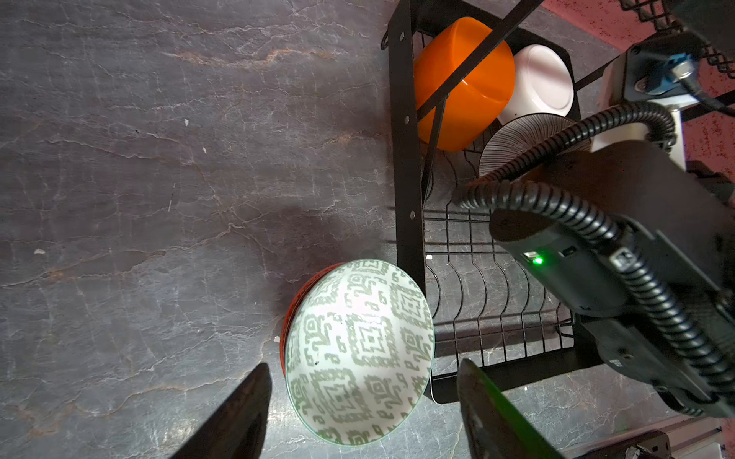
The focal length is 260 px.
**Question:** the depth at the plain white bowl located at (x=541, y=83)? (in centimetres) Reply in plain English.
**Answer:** The plain white bowl located at (x=541, y=83) is at a depth of 33.0 centimetres.

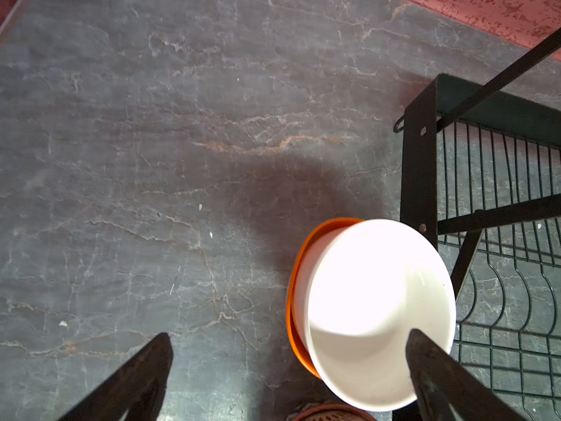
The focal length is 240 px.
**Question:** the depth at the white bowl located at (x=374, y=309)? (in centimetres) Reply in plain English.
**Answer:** The white bowl located at (x=374, y=309) is at a depth of 17.7 centimetres.

